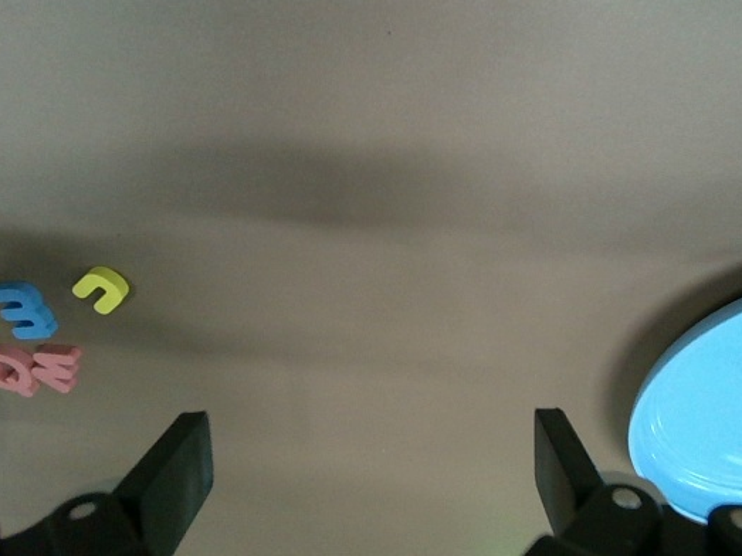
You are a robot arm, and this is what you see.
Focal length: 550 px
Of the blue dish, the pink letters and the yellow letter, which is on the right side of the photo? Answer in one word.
Dish
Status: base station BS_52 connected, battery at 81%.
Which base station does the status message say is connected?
BS_52
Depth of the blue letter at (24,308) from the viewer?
Maybe 30.7 cm.
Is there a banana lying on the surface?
No, there isn't.
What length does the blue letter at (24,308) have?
Approximately 3.9 cm.
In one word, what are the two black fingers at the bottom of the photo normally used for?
Gripping
